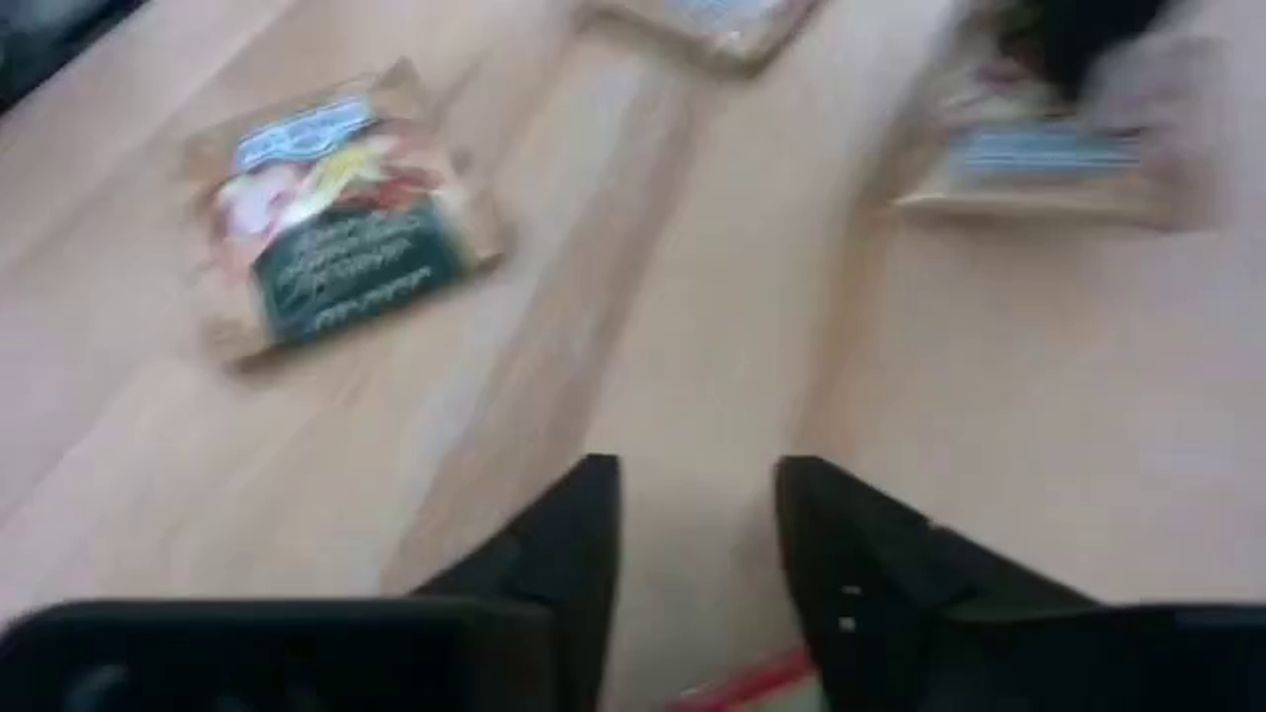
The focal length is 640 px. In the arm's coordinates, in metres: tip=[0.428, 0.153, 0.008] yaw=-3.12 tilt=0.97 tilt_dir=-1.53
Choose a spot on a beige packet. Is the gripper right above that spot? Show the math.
Beige packet: at (345, 216)
Where the gripper would land: (695, 487)
Gap right in the picture: about -0.077 m
Gap up in the picture: about 0.062 m
Picture right, in the arm's axes = (cos(yaw), sin(yaw)) = (cos(-3.12), sin(-3.12)) = (-1.000, -0.022)
Picture up, in the arm's axes = (-sin(yaw), cos(yaw)) = (0.022, -1.000)
Move = gap right * picture right + gap up * picture up = -0.077 * (-1.000, -0.022) + 0.062 * (0.022, -1.000) = (0.078, -0.060) m
Goal = tip + move = (0.428, 0.153) + (0.078, -0.060) = (0.506, 0.093) m
Length of the move = sqrt(0.078^2 + (-0.060)^2) = 0.098 m
Lined up (within 0.02 m)? 0.098 >= 0.02, so no
